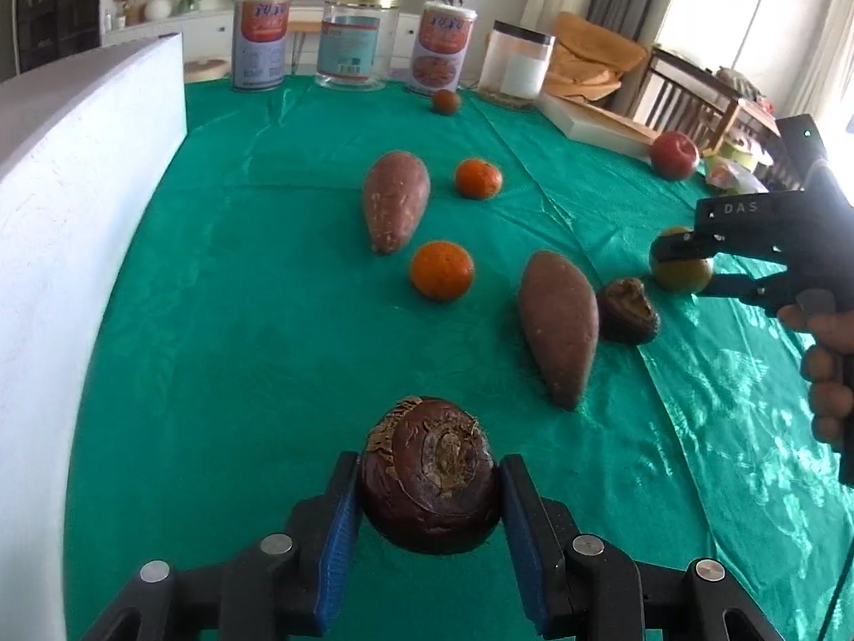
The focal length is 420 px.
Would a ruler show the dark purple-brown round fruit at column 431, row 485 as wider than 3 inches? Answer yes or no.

No.

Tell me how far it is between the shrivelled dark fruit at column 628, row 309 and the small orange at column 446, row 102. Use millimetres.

Around 312 millimetres, point to point.

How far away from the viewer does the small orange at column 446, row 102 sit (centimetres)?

Its depth is about 38.4 centimetres.

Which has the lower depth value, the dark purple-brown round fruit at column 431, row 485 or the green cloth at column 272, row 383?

The closer one is the dark purple-brown round fruit.

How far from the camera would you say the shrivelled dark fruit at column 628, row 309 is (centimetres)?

The camera is 21.0 centimetres from the shrivelled dark fruit at column 628, row 309.

